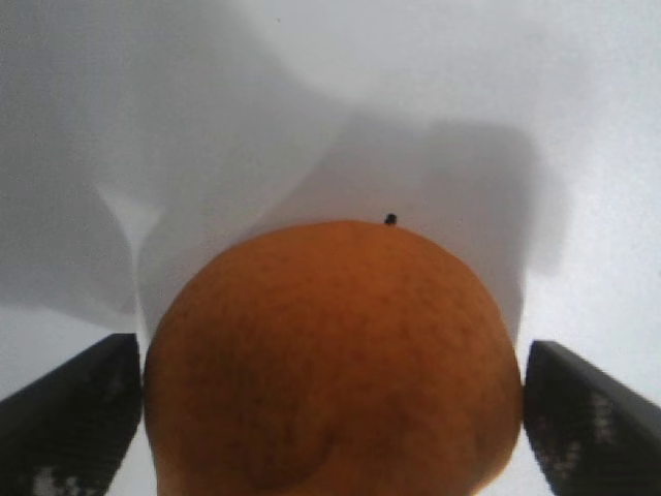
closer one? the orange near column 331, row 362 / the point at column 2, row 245 the orange near column 331, row 362
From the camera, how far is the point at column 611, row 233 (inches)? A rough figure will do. 5 inches
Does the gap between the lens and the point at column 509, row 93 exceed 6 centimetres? yes
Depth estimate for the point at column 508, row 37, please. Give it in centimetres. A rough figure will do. 11 centimetres
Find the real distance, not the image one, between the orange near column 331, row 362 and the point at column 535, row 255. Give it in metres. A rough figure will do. 0.06 metres
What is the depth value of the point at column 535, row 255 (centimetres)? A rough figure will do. 13 centimetres
